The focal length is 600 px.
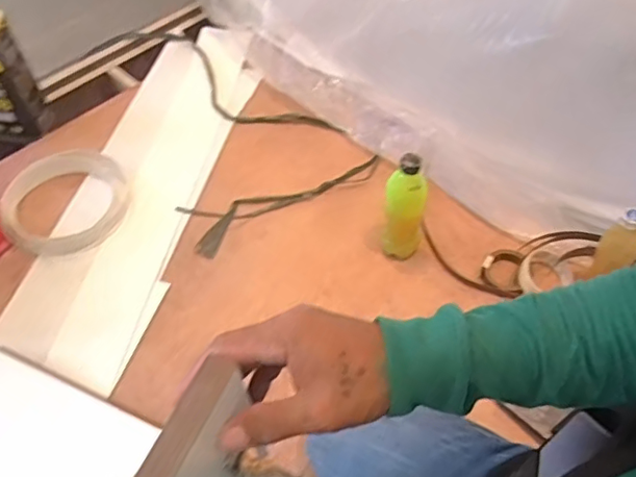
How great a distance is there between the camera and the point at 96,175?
1.123 metres

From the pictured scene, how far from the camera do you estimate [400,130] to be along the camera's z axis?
112.8 centimetres

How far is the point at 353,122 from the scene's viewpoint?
1.163 meters

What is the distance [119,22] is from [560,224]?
3.763 ft

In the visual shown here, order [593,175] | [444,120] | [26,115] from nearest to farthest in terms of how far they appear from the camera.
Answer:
[593,175]
[444,120]
[26,115]

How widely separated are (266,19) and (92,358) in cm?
79.5

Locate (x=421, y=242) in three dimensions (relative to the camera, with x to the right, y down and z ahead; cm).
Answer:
(17.8, 0.6, 101.3)

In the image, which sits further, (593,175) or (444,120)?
(444,120)

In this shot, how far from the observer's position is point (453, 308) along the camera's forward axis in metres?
0.405

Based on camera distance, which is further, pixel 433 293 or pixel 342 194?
pixel 342 194

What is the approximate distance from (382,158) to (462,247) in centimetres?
23.8

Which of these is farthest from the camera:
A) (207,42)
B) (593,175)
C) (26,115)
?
(207,42)

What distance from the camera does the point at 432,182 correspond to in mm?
1073

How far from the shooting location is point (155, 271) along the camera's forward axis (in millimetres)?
1004

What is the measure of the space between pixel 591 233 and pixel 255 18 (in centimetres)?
83.4

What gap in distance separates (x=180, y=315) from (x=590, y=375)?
71.2 cm

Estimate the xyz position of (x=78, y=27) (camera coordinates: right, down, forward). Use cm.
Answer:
(-58.1, -51.5, 154.2)

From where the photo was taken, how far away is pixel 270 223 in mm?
1037

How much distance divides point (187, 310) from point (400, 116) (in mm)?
524

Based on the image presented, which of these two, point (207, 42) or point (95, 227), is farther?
point (207, 42)

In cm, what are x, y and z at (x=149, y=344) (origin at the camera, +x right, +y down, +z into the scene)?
(-25.7, 16.3, 94.2)

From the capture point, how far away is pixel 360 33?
1.111m

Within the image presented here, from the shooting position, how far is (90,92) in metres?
1.328
